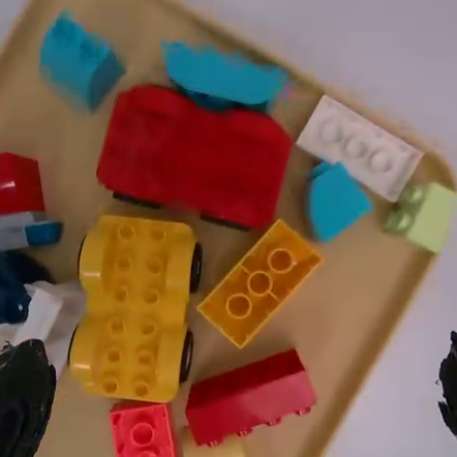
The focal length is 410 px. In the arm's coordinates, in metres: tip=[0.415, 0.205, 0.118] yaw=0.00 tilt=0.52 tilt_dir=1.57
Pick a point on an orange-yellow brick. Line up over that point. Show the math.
Orange-yellow brick: pixel (260, 283)
Where the gripper would land: (243, 298)
Offset right in the picture ≈ 0.009 m
Offset up in the picture ≈ 0.008 m
Picture right, in the arm's axes = (cos(yaw), sin(yaw)) = (cos(0.00), sin(0.00)) = (1.000, 0.000)
Picture up, in the arm's axes = (-sin(yaw), cos(yaw)) = (0.000, 1.000)
Move = offset right × picture right + offset up × picture up = 0.009 × (1.000, 0.000) + 0.008 × (0.000, 1.000) = (0.009, 0.008) m
Target = tip + move = (0.415, 0.205) + (0.009, 0.008) = (0.424, 0.213) m
Length of the move = √(0.009² + 0.008²) = 0.012 m
Lined up already (within 0.02 m)? 0.012 < 0.02, so yes
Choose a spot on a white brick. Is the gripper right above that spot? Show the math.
White brick: pixel (359, 148)
Where the gripper would land: (243, 298)
Offset right in the picture ≈ 0.066 m
Offset up in the picture ≈ 0.082 m
Picture right, in the arm's axes = (cos(yaw), sin(yaw)) = (cos(0.00), sin(0.00)) = (1.000, 0.000)
Picture up, in the arm's axes = (-sin(yaw), cos(yaw)) = (0.000, 1.000)
Move = offset right × picture right + offset up × picture up = 0.066 × (1.000, 0.000) + 0.082 × (0.000, 1.000) = (0.066, 0.082) m
Target = tip + move = (0.415, 0.205) + (0.066, 0.082) = (0.481, 0.287) m
Length of the move = √(0.066² + 0.082²) = 0.105 m
Lined up (within 0.02 m)? 0.105 ≥ 0.02, so no
